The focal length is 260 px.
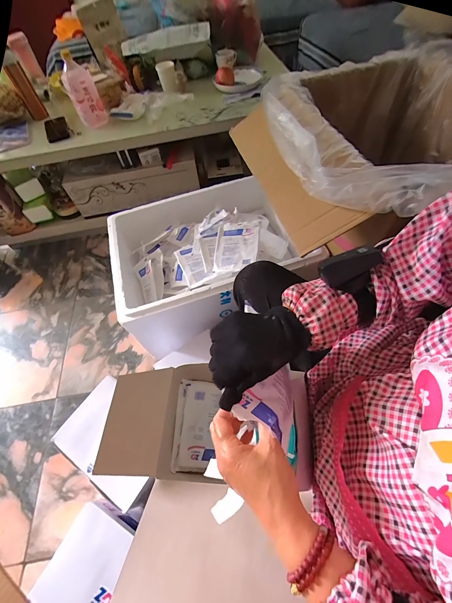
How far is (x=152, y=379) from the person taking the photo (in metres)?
0.493

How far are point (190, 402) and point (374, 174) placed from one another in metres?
0.587

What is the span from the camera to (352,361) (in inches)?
16.78

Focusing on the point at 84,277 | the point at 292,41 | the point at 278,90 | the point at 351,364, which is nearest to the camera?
the point at 351,364

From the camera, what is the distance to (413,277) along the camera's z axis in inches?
12.46

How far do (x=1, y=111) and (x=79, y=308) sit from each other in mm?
745

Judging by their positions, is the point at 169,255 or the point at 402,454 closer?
the point at 402,454

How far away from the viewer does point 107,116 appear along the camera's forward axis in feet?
3.046

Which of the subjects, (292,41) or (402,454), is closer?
(402,454)

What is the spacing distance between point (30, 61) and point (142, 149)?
22.57 inches

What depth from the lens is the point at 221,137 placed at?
101.4cm

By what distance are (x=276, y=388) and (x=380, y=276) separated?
0.646 feet

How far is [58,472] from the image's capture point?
754mm

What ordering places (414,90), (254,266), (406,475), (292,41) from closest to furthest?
(406,475)
(254,266)
(414,90)
(292,41)

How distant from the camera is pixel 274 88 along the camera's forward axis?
702 millimetres

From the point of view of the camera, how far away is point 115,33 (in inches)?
40.62

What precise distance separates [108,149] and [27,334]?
0.757 meters

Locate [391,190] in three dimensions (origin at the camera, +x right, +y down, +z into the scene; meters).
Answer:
(0.276, -0.185, 0.440)

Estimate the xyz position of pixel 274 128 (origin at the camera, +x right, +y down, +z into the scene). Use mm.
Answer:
(117, -411, 625)

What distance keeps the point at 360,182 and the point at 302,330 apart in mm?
304

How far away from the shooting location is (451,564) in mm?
192

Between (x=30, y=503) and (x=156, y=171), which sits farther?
(x=156, y=171)

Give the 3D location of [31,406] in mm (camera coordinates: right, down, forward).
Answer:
(-634, 342, 857)
